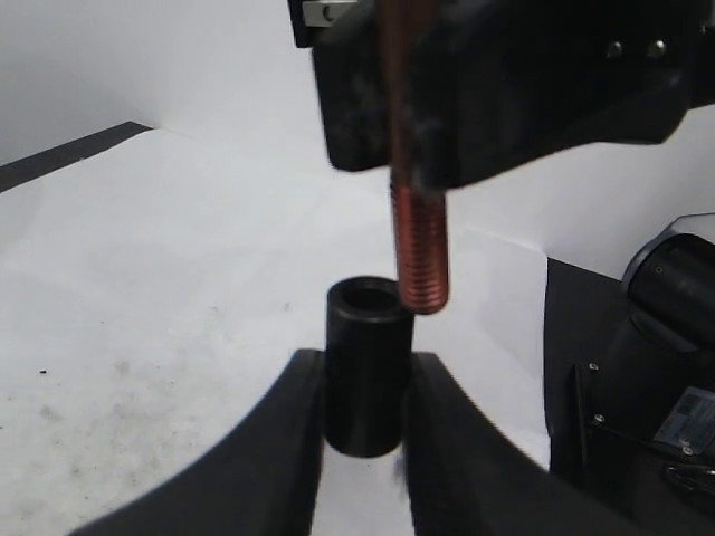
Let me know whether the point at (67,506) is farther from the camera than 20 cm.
yes
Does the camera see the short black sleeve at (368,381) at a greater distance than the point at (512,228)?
no
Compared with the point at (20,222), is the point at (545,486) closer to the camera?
yes
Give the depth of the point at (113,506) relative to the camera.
32.8 cm
